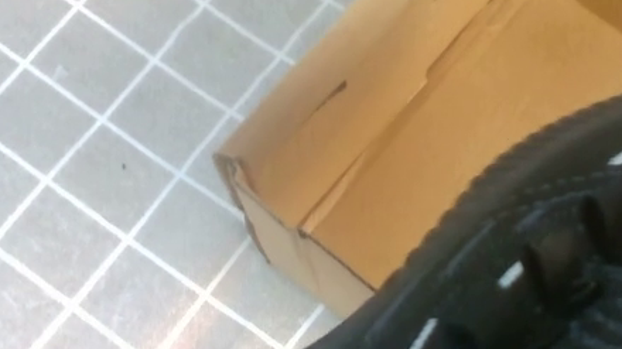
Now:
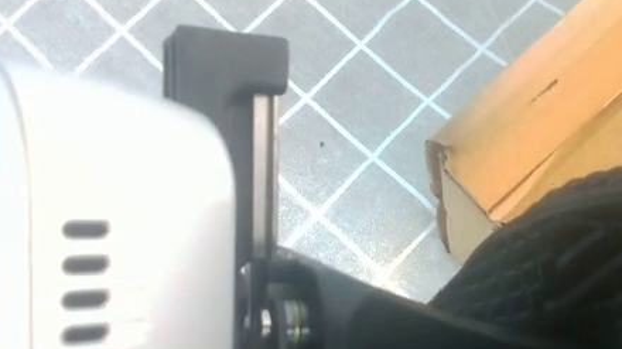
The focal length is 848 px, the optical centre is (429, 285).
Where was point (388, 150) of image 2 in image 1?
[194, 166]
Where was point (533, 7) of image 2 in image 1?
[326, 10]
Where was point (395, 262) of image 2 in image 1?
[215, 279]
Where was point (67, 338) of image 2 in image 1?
moved
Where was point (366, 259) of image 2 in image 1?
[185, 280]
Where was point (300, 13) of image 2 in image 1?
[86, 33]
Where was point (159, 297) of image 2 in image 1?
moved
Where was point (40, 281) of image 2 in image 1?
moved
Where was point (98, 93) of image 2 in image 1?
moved
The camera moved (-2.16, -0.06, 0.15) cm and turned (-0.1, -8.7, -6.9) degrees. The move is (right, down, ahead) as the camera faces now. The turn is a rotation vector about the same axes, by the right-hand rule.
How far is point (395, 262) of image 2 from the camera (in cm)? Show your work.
In image 1: (215, 279)
Lens distortion: small
Corrected for the turn = (215, 279) rotated by (0.1, 8.7, 6.9) degrees = (350, 260)
Shift in x = 350 - 395 = -45 px
Pixels from centre = 350 - 429 = -79 px
Depth = (focal length · move right - pixels from centre · move ahead) / shift = (848 · (-2.16) - (-79) · 0.15) / (-45) = (-1831.68 - (-11.85)) / (-45) = -1819.83 / (-45) = 40.4 cm
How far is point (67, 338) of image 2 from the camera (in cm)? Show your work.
In image 1: it moved, so can't triangulate
Depth ≈ 6.1 cm
